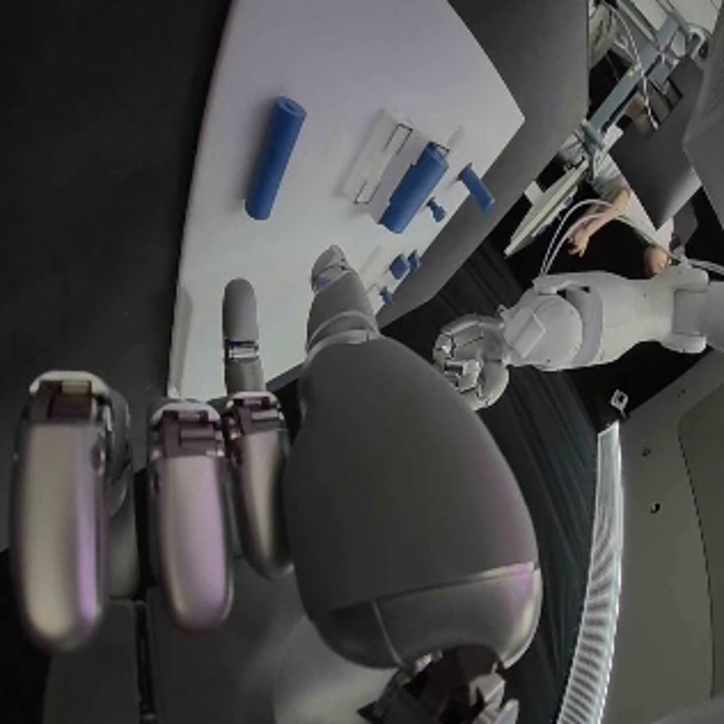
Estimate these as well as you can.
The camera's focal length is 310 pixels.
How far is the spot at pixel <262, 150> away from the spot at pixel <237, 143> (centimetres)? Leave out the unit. 1.6
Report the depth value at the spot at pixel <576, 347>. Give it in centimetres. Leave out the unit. 38.8
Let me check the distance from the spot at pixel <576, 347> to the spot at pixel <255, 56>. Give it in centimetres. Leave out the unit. 45.8
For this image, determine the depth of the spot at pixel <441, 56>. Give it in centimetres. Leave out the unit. 16.1
